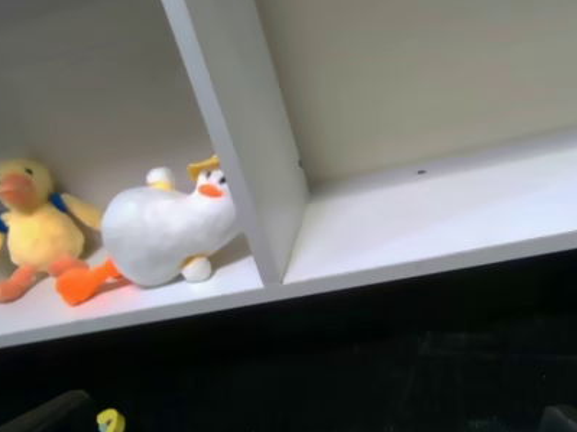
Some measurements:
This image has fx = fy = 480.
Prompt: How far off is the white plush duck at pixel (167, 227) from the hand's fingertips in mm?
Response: 271 millimetres.

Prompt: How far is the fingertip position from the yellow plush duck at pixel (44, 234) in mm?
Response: 423 millimetres.

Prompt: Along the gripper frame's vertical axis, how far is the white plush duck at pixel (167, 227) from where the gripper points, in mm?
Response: 67 millimetres down.

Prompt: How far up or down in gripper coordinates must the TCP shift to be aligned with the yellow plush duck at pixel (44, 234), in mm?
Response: 110 millimetres down.

